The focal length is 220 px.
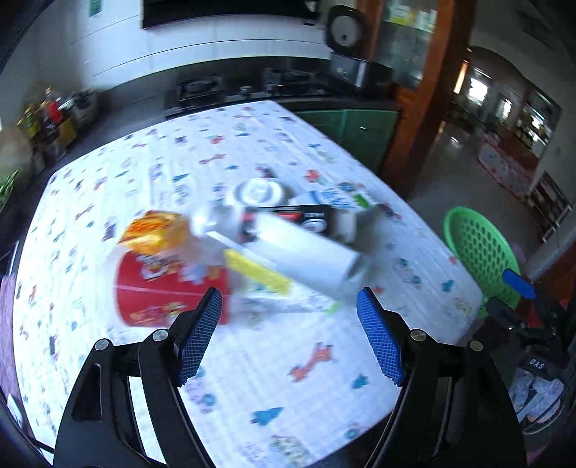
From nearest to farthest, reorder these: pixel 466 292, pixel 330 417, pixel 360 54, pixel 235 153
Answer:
1. pixel 330 417
2. pixel 466 292
3. pixel 235 153
4. pixel 360 54

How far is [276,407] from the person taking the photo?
0.162 meters

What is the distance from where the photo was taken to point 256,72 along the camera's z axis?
3.206ft

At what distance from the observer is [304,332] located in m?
0.214

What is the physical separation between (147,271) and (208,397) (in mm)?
133

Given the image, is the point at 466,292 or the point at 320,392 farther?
the point at 466,292

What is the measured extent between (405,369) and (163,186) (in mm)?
403

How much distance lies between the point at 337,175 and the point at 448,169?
104.25 inches

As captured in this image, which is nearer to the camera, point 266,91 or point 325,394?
point 325,394

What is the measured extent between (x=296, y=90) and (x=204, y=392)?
1007mm

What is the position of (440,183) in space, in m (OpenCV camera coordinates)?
(1.570, -0.510, 1.894)

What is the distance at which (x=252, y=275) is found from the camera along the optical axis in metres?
0.191

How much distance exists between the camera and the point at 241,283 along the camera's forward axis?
0.197 meters

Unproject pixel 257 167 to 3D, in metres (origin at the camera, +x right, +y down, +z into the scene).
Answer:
(-0.058, -0.116, 0.384)

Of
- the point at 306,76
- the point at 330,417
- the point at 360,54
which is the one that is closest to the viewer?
the point at 330,417

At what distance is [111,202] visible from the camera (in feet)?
1.004

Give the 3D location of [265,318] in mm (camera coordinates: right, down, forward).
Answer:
(-25, 90, 221)

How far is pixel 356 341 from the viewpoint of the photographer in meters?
0.210

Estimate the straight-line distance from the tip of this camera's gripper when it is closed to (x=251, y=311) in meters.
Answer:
0.112

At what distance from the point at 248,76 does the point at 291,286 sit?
1197 millimetres

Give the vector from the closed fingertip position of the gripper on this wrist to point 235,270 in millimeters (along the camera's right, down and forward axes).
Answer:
(-49, -1, 67)

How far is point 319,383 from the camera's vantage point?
0.180m

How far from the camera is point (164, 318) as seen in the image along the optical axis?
160mm

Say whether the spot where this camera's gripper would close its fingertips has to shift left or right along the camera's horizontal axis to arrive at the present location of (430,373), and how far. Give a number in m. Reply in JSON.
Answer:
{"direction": "right", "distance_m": 0.046}

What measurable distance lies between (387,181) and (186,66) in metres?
1.330

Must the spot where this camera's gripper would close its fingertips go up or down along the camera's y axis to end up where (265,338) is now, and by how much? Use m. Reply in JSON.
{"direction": "down", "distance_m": 0.073}
